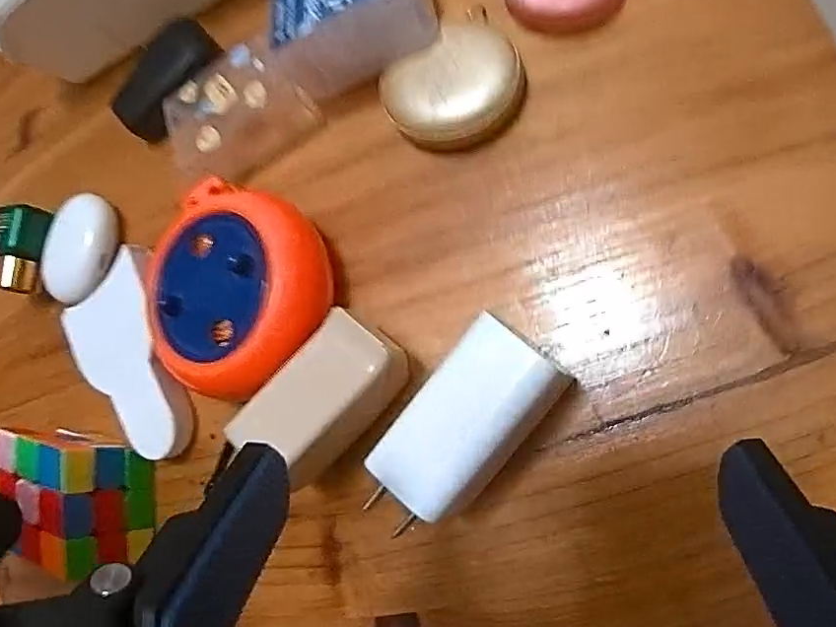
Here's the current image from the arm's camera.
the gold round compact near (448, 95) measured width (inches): 2.0
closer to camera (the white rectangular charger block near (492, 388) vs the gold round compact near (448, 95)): white rectangular charger block
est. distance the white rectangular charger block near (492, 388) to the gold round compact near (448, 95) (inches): 4.2
